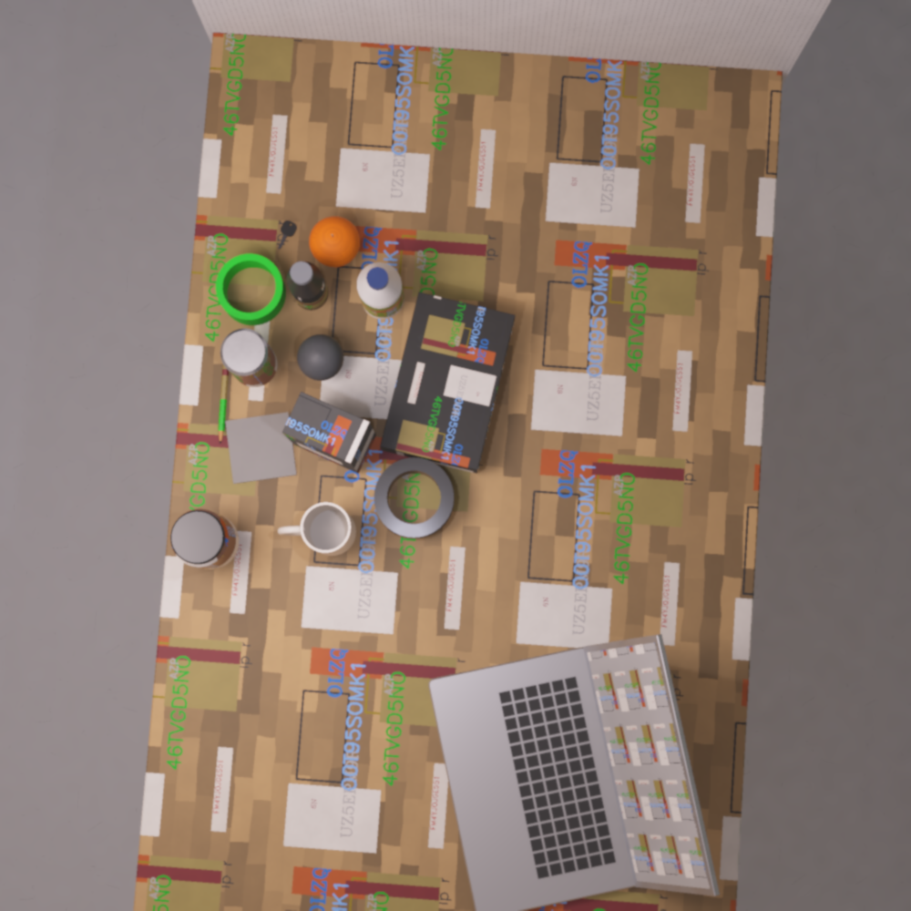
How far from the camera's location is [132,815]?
3.228 meters

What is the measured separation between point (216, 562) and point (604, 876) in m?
0.695

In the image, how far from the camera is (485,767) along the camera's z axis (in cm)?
234.7

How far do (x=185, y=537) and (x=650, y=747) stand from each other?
2.255 ft

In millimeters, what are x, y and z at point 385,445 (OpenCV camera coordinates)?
(-98, -13, 2349)

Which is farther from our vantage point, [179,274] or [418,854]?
[179,274]

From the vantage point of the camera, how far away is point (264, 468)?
239.8cm

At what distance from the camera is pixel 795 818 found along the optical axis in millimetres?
3217

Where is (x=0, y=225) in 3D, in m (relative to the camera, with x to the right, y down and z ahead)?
(-0.912, -0.461, 3.348)

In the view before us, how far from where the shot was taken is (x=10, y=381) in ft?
10.878

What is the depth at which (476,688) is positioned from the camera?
235.8cm

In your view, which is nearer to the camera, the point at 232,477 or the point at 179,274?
the point at 232,477

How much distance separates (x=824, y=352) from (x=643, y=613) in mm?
1123

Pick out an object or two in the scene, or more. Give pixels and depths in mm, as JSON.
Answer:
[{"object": "mug", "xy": [324, 529], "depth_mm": 2391}, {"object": "box", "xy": [329, 432], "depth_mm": 2245}]

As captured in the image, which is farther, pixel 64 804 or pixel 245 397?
pixel 64 804

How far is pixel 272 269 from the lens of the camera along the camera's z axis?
2384 millimetres

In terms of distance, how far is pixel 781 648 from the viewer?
127.94 inches

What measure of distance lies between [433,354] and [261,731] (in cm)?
58.6
